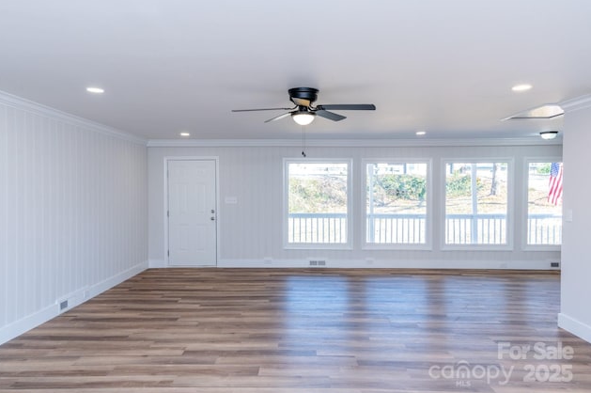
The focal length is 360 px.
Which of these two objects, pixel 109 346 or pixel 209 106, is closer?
pixel 109 346

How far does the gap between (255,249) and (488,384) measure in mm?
4760

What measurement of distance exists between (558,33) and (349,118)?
2.69 metres

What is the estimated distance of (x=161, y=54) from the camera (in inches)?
94.8

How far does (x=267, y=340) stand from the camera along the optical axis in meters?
3.46

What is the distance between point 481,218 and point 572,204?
3.10 metres

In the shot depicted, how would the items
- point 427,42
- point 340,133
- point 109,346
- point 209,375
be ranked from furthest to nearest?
1. point 340,133
2. point 109,346
3. point 209,375
4. point 427,42

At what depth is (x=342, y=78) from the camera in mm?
2942

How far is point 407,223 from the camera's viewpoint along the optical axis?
687cm

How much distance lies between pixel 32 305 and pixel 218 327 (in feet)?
6.51

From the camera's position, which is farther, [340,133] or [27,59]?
[340,133]

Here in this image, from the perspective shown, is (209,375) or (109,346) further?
(109,346)

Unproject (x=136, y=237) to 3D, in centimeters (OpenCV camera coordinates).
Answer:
(-284, 73, 635)

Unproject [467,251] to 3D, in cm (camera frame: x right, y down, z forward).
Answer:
(325, 104, 674)

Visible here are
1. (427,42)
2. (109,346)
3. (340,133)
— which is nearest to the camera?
(427,42)

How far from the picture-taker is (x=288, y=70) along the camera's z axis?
2.72 meters

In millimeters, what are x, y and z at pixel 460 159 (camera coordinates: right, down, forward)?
(3119, -700, 6729)

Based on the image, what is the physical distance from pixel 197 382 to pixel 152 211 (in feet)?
15.5

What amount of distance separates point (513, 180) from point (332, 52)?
5.78m

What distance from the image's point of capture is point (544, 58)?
2.49m

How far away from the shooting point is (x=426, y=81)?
303 centimetres

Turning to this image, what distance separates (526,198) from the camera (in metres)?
6.67

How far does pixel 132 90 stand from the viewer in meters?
3.30
